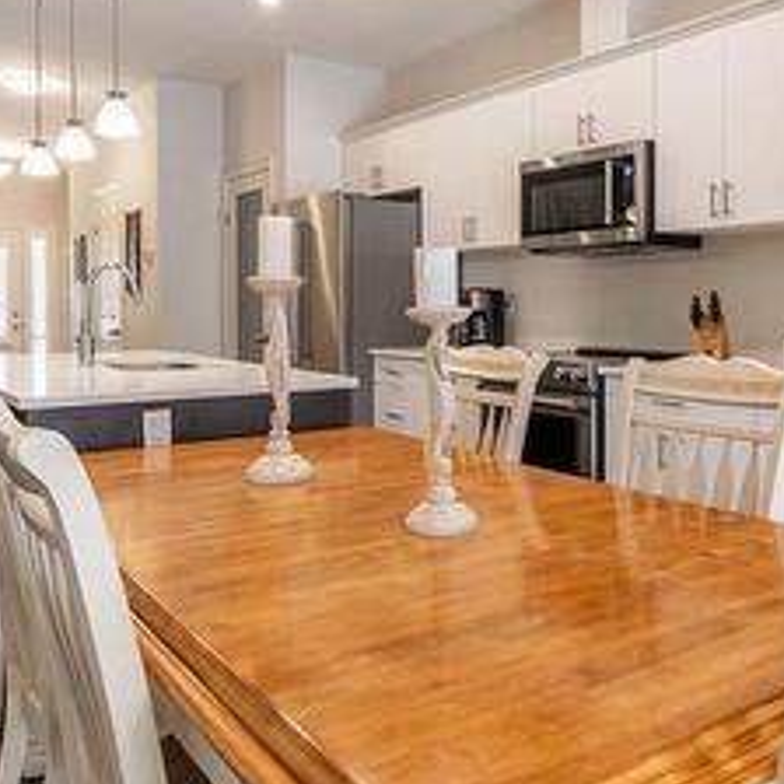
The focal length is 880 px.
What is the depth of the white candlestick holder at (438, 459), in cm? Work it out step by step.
Endpoints: (442, 306), (440, 537)
Real size ≈ 36.8 cm
Apparent size = √((442 - 440)² + (537 - 306)²) = 231 px
Distance from the camera = focal length · real size / apparent size = 880 · 36.8 / 231 = 140.2 cm
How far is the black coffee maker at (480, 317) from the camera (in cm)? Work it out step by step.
Endpoints: (482, 287), (482, 345)
Real size ≈ 30.7 cm
Apparent size = 345 - 287 = 58 px
Distance from the camera = focal length · real size / apparent size = 880 · 30.7 / 58 = 465.8 cm
